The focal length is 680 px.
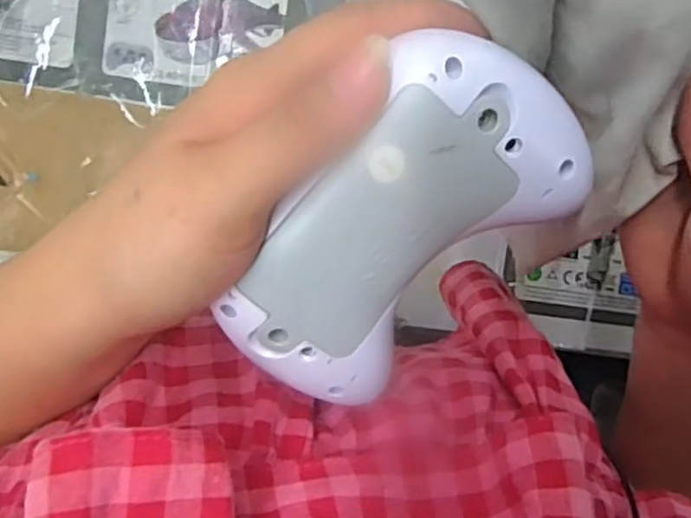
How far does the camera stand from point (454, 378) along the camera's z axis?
0.25 meters

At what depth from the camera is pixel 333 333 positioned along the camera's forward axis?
189 millimetres

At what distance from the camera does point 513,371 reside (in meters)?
0.24

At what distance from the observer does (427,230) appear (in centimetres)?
18.0

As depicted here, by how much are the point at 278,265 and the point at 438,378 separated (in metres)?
0.10

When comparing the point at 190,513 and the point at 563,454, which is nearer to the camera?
the point at 190,513

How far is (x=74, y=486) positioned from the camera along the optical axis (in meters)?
0.14

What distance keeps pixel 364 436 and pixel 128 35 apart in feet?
1.16

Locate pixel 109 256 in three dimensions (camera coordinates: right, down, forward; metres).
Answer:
(-0.058, -0.001, 0.165)

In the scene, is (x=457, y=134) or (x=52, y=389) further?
(x=52, y=389)

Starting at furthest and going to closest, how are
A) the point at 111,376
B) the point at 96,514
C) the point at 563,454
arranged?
the point at 111,376, the point at 563,454, the point at 96,514

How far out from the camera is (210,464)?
154 mm

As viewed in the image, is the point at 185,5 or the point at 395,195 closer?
the point at 395,195

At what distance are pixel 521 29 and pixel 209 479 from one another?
0.14 meters

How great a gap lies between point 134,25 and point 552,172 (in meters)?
0.37

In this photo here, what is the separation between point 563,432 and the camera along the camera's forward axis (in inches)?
7.43

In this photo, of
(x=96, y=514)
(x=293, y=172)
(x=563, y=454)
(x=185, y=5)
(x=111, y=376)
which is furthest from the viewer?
(x=185, y=5)

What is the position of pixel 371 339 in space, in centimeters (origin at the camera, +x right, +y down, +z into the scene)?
(0.8, 2.3, 19.5)

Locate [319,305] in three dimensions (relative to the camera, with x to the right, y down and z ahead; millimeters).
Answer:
(-7, 13, 184)

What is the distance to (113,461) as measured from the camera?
143 millimetres

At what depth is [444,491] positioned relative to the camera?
0.21 metres

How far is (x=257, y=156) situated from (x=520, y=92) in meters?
0.07

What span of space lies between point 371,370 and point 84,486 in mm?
89
